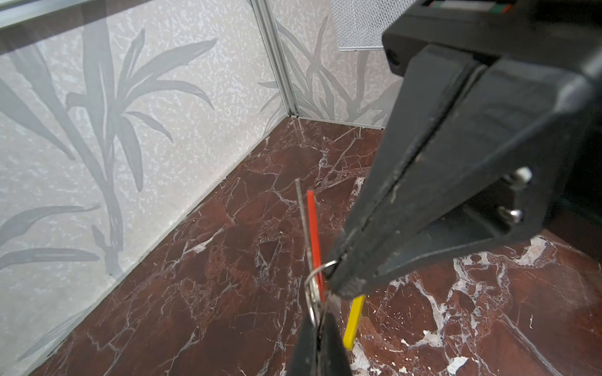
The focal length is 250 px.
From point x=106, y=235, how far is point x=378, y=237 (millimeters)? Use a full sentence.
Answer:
Point x=106, y=235 and point x=378, y=237 sit about 591 millimeters from each other.
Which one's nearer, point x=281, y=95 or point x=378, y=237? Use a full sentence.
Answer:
Point x=281, y=95 and point x=378, y=237 differ in depth, and the closer of them is point x=378, y=237.
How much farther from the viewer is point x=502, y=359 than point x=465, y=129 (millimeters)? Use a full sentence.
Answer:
Along the depth axis, point x=502, y=359 lies beyond point x=465, y=129 by 204 millimeters.
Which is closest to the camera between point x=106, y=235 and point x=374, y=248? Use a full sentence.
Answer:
Of point x=106, y=235 and point x=374, y=248, the lower depth value goes to point x=374, y=248.
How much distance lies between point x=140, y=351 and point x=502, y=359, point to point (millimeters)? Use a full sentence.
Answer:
A straight line from point x=140, y=351 to point x=502, y=359 would be 494 millimeters long.
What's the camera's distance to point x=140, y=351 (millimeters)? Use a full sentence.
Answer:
The camera sees point x=140, y=351 at a depth of 399 millimeters.
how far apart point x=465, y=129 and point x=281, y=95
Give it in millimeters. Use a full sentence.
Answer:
Point x=281, y=95 lies at a distance from point x=465, y=129 of about 783 millimeters.
